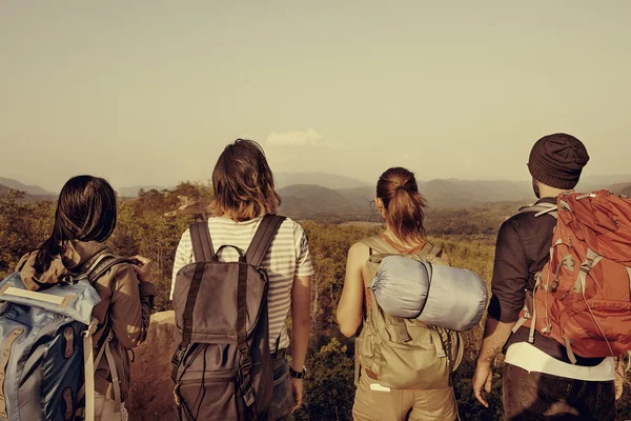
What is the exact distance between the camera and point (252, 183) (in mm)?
2166

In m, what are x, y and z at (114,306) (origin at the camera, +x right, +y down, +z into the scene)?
(-1.04, 0.50, 2.14)

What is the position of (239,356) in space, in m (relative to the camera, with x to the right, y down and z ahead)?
(-0.35, 0.66, 1.88)

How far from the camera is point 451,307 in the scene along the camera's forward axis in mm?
2018

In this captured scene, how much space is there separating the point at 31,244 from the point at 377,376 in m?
11.3

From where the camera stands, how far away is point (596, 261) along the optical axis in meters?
2.05

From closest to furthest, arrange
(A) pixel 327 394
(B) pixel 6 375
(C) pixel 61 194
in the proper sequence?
(B) pixel 6 375 < (C) pixel 61 194 < (A) pixel 327 394

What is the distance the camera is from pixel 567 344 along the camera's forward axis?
213 cm

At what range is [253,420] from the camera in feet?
6.34

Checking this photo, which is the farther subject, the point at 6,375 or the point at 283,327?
the point at 283,327

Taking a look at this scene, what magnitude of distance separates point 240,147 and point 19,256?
423 inches

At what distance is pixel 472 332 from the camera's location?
13.7m

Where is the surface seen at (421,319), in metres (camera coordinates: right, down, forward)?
(0.54, 0.56, 2.12)

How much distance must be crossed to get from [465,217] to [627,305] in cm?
7910

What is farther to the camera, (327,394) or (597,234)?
(327,394)

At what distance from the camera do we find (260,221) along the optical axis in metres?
2.18

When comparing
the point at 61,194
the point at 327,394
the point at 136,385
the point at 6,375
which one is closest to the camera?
the point at 6,375

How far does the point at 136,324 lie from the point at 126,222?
12086 millimetres

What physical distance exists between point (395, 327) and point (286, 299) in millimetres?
613

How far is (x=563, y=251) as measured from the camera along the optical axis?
2135 millimetres

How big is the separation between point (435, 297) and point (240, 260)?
98cm

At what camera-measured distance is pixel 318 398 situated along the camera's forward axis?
650cm

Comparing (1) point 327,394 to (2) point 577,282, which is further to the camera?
(1) point 327,394
